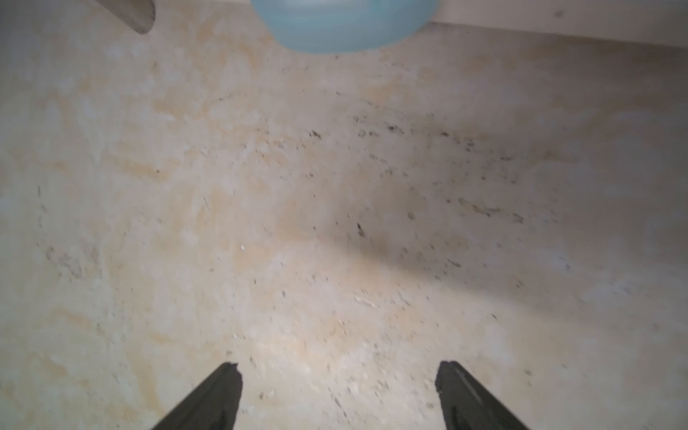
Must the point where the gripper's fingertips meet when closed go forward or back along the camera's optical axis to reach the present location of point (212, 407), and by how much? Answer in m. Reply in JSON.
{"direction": "back", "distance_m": 0.023}

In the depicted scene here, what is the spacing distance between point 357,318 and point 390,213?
0.226ft

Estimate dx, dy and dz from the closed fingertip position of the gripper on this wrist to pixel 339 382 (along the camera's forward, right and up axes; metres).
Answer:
(0.070, -0.001, -0.050)

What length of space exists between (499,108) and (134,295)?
30.0cm

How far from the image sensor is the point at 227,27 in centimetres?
18.0

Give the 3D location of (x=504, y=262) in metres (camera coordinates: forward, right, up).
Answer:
(0.143, 0.097, -0.020)

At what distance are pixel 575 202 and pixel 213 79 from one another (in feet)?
0.823

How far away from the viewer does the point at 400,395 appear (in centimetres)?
15.7

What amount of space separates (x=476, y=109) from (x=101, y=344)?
0.342m

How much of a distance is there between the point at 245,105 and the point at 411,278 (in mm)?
165

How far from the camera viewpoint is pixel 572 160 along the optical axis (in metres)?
0.134

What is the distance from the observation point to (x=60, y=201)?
0.222 m

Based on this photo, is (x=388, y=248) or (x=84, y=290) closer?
(x=388, y=248)

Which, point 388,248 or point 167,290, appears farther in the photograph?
point 167,290

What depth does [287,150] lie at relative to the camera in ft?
0.564

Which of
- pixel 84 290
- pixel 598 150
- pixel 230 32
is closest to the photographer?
pixel 598 150

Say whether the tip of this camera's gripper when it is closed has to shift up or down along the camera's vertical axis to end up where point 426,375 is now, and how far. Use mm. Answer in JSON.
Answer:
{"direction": "down", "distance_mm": 38}

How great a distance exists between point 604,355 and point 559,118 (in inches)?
4.91

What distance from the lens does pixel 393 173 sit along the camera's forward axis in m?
0.156

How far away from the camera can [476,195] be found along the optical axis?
0.477 ft

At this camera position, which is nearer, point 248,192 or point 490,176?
point 490,176

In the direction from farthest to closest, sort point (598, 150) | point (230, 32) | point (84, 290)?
point (84, 290)
point (230, 32)
point (598, 150)

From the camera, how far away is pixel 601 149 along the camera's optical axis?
0.131 meters

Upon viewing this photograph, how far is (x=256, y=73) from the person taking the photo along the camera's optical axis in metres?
0.176

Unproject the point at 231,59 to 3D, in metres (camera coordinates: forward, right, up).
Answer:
(0.180, -0.081, 0.116)

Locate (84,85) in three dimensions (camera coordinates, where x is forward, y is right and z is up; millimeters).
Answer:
(213, -226, 116)

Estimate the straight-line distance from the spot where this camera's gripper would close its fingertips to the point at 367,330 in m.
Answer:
0.070
